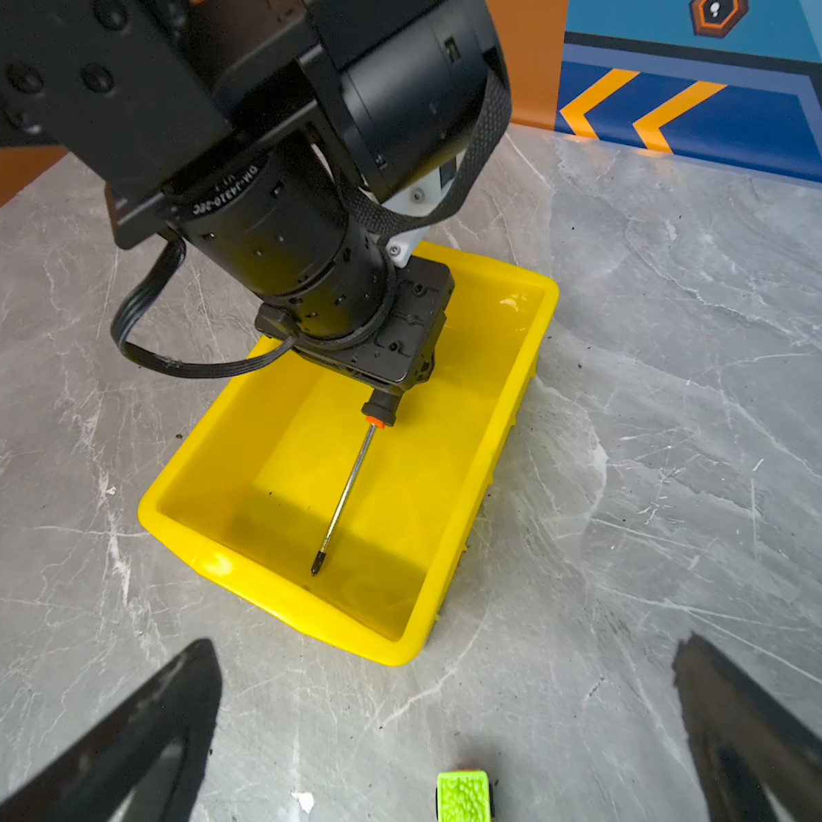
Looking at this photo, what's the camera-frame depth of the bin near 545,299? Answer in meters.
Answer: 0.308m.
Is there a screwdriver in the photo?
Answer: Yes, a screwdriver is visible.
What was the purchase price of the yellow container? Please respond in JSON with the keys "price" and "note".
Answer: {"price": null, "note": "The purchase price cannot be determined from the photo."}
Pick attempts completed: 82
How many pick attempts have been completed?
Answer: 82 pick attempts
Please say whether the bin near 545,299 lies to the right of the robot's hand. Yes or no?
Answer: Yes.
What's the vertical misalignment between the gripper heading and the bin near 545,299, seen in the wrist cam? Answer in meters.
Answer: 0.003m up.
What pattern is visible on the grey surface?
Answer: White, marble-like veining
